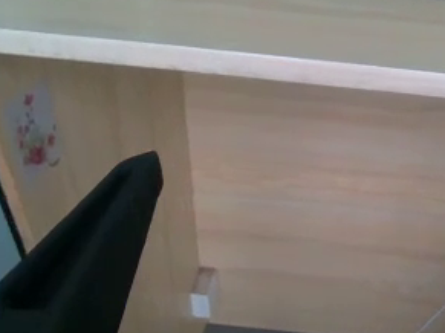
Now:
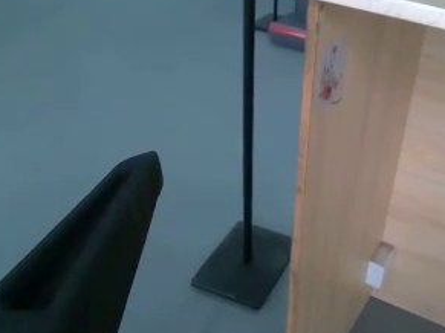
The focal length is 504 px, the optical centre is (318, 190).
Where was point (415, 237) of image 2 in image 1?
[234, 254]
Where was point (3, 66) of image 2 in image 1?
out of view
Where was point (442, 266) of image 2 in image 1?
[270, 275]
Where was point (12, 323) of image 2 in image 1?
on the gripper
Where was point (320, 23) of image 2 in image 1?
out of view
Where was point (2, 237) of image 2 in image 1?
out of view
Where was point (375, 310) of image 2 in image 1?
out of view
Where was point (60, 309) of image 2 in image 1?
on the gripper
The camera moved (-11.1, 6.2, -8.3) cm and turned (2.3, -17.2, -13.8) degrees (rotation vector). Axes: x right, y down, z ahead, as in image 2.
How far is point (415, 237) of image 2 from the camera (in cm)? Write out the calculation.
Same point in image 1: (234, 254)
Lens distortion: small
Corrected for the turn = (234, 254) rotated by (-2.3, 17.2, 13.8) degrees = (370, 270)
Shift in x = 370 - 415 = -45 px
Pixels from centre = 370 - 318 = 52 px
Depth = (focal length * move right - pixels from centre * move ahead) / shift = (504 * (-11.1) - 52 * (-8.3)) / (-45) = (-5594.4 - (-431.6)) / (-45) = -5162.8 / (-45) = 114.7 cm
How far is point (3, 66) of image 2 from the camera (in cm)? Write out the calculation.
Same point in image 1: out of view, so can't triangulate
Estimated depth ~ 243.4 cm
